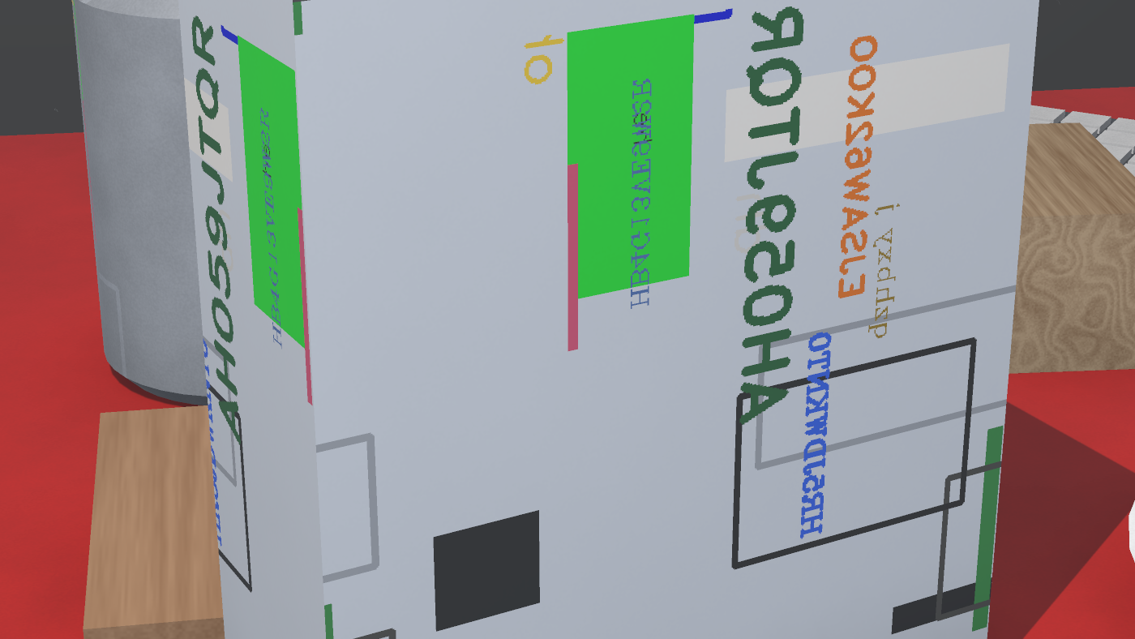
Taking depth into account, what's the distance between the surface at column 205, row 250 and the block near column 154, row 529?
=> 10.7 cm.
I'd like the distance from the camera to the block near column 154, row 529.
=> 51.5 cm.
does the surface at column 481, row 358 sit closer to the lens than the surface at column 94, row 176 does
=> Yep.
